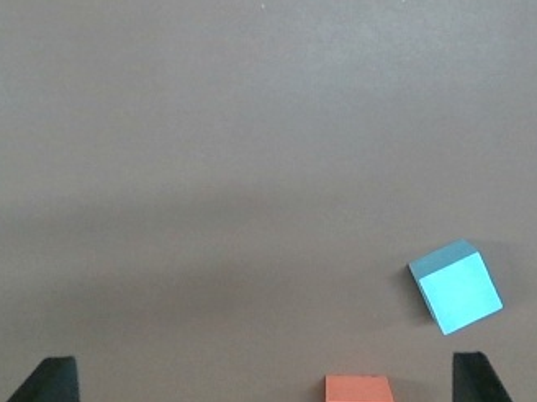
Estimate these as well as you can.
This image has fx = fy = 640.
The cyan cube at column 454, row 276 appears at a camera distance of 581 mm.
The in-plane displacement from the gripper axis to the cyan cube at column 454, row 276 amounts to 147 mm right and 122 mm down.
